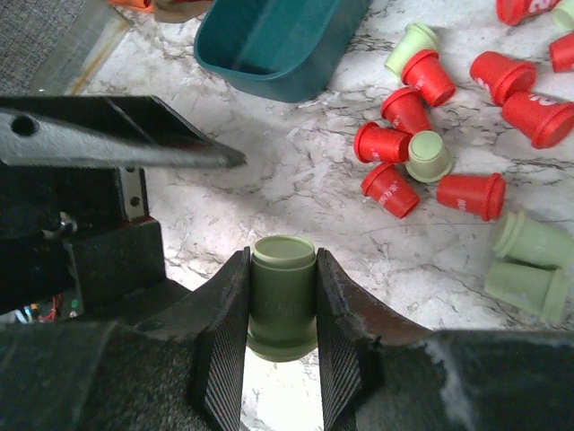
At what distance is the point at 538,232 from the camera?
232 mm

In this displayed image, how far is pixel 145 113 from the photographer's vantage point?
17.4 centimetres

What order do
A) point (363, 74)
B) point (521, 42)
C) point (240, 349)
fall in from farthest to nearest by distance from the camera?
point (363, 74) > point (521, 42) > point (240, 349)

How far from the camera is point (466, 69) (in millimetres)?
315

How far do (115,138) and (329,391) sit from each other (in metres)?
0.12

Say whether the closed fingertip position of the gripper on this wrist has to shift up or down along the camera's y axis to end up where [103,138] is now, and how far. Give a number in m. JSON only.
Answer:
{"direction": "up", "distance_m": 0.048}

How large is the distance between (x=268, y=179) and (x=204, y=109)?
150 mm

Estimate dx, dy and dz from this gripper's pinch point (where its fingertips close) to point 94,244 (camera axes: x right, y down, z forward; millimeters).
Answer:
(-95, -4, 32)

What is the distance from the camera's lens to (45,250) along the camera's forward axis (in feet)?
0.58

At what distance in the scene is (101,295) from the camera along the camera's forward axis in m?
0.19

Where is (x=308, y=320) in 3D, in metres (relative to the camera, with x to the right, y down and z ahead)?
(0.007, 0.038, 0.132)

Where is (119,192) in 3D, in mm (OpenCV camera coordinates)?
(-94, -14, 196)

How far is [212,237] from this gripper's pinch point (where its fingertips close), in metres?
0.25

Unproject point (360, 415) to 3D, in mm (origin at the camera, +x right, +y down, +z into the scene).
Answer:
(13, 36, 64)

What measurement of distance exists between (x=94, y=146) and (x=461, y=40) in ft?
1.09

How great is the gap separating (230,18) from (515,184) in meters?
0.36

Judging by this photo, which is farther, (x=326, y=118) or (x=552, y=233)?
(x=326, y=118)

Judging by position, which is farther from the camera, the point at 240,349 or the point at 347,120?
the point at 347,120

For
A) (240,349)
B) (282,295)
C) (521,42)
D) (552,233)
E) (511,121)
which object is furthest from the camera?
(521,42)

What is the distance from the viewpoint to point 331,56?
0.35 meters

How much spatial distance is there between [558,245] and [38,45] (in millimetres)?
743

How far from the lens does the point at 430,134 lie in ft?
0.88

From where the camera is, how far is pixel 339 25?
336 millimetres

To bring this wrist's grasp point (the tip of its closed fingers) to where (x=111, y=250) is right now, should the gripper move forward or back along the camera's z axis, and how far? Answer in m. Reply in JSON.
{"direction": "forward", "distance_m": 0.039}

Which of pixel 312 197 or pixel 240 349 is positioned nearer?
pixel 240 349

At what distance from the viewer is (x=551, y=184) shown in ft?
0.86

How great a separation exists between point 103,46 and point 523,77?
0.63 meters
